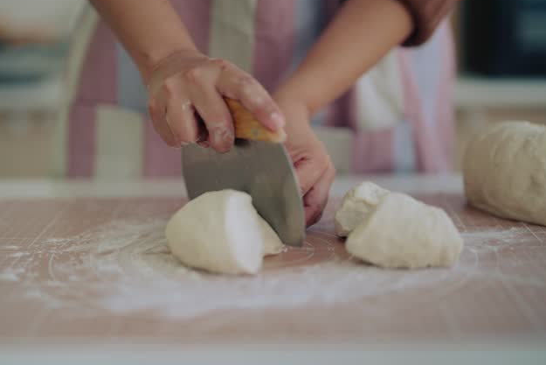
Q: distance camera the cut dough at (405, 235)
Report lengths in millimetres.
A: 725 millimetres
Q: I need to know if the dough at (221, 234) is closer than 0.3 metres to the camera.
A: No
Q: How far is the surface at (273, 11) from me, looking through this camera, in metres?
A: 1.034 metres
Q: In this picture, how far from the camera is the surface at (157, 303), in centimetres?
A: 67.6 centimetres
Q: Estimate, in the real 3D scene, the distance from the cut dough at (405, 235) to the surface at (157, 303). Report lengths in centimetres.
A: 18.6 centimetres
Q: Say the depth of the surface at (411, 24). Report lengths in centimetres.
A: 95.0 centimetres
